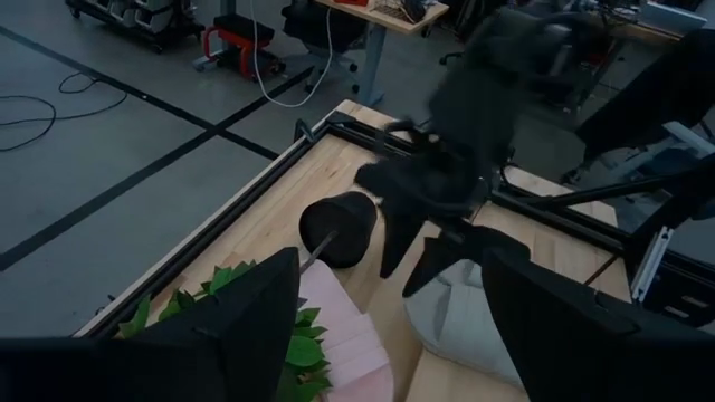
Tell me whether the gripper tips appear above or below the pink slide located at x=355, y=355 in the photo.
Above.

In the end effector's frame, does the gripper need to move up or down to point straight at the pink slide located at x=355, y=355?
Down.

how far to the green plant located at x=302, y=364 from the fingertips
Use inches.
11 in.

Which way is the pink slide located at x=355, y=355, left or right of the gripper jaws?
Left.

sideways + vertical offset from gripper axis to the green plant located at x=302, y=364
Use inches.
3 in to the left; 8 in down.

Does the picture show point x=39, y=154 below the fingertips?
No.

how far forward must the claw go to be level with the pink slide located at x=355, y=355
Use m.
0.27 m.

